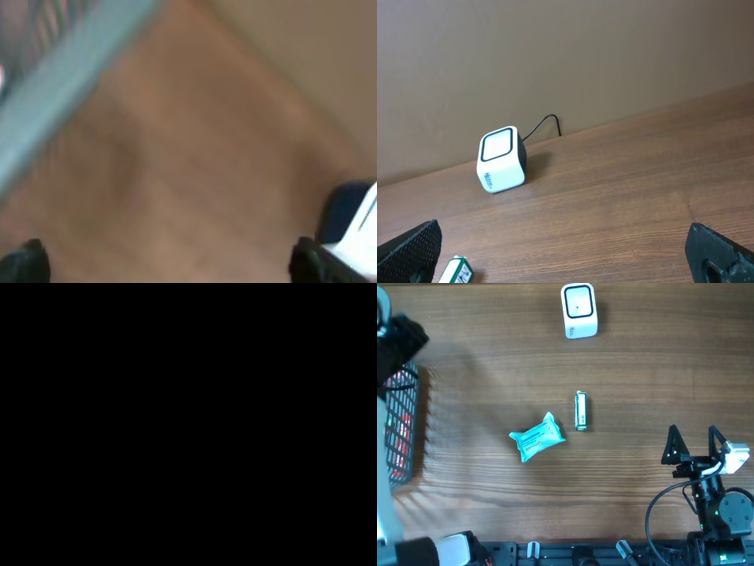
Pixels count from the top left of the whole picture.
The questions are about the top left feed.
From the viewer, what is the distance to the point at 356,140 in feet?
1.902

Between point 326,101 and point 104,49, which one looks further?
point 326,101

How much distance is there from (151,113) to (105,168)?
8.9cm

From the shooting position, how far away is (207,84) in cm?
49.0

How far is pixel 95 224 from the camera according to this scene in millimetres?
385

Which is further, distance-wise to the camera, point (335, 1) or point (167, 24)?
point (167, 24)

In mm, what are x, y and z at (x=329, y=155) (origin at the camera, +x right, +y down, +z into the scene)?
(217, 20, 570)

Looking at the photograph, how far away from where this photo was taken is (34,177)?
36.5 centimetres

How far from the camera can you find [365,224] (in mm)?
471

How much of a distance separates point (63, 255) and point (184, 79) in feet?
0.840

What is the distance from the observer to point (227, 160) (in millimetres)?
481

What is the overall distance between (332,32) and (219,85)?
6.07 inches

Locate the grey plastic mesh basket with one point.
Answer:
(76, 67)

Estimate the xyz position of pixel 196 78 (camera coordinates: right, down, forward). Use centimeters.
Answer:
(1.0, -8.5, 48.4)

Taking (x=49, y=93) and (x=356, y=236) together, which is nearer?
(x=49, y=93)

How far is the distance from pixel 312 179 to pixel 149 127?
0.264 m

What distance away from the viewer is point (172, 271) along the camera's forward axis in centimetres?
41.6

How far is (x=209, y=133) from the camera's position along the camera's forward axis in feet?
1.560
